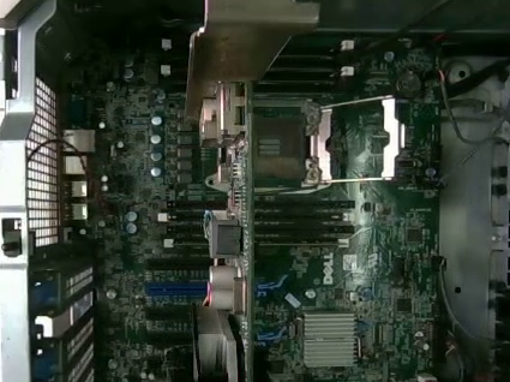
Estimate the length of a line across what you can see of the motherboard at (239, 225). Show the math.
Actual size: about 29.2 cm
Edge pixels: (85, 227), (437, 223)
Size in pixels = sqrt((437 - 85)^2 + (227 - 223)^2) = 352 px
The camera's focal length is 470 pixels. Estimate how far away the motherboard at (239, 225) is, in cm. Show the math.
Depth = focal length * actual size / size in pixels = 470 * 29.2 / 352 = 39.0 cm
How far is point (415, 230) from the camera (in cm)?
38.8
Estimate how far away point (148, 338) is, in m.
0.393
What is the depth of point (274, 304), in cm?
39.2
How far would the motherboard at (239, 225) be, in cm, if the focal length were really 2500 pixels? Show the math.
Depth = focal length * actual size / size in pixels = 2500 * 29.2 / 352 = 207.4 cm
